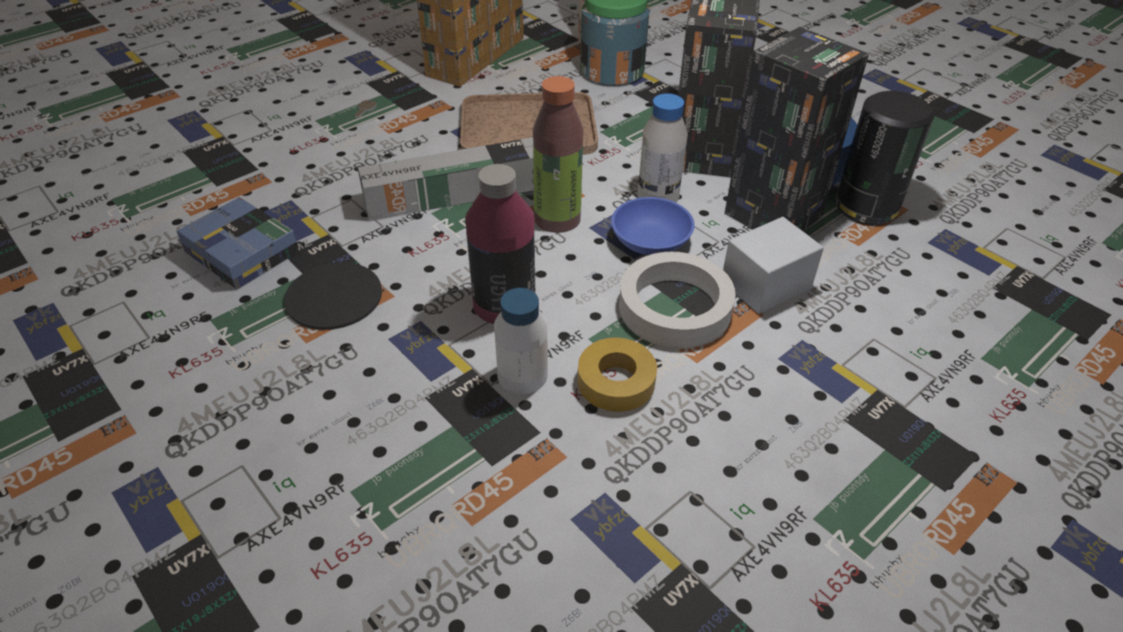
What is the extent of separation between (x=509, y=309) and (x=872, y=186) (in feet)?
1.363

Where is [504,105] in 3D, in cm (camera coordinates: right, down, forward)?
(-7.0, -26.1, 101.3)

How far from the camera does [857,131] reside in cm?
81.0

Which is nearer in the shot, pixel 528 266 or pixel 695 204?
pixel 528 266

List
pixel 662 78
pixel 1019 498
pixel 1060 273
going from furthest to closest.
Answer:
pixel 662 78 → pixel 1060 273 → pixel 1019 498

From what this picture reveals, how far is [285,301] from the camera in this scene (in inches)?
29.82

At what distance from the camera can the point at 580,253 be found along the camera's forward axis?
2.675 ft

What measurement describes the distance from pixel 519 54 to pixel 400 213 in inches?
14.78

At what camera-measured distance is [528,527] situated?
0.595m

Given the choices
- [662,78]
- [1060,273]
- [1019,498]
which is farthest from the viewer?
[662,78]

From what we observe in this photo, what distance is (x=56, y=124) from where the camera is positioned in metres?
0.980

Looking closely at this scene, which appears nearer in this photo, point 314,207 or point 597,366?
point 597,366

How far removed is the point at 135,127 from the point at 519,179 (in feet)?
1.577

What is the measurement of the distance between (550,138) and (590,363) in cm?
22.3

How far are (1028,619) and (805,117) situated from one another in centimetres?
43.2

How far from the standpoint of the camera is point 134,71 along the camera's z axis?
1073 millimetres

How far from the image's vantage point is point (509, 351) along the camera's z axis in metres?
0.651

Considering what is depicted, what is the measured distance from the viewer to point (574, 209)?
0.826 meters

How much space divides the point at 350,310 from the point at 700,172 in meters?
0.415

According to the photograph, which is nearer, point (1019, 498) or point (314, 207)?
point (1019, 498)

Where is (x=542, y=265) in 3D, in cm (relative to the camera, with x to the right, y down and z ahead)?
(-1.8, -5.0, 80.3)

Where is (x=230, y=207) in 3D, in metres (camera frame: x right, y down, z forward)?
(-0.331, -0.109, 0.819)

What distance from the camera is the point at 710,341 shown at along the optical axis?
728mm
